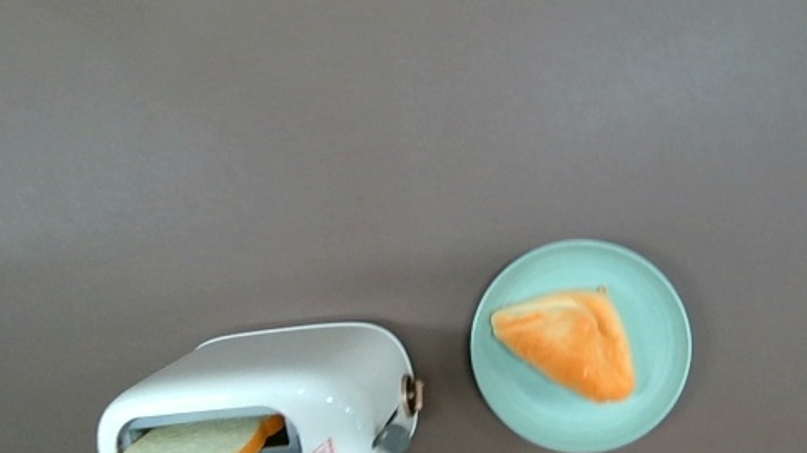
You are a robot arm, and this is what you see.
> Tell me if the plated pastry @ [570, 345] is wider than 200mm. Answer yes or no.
No
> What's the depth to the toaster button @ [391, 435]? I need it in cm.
Maybe 48cm.
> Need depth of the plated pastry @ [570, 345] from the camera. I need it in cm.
The plated pastry @ [570, 345] sits about 56cm away.
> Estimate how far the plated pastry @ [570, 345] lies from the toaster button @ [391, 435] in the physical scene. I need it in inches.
7in or so.
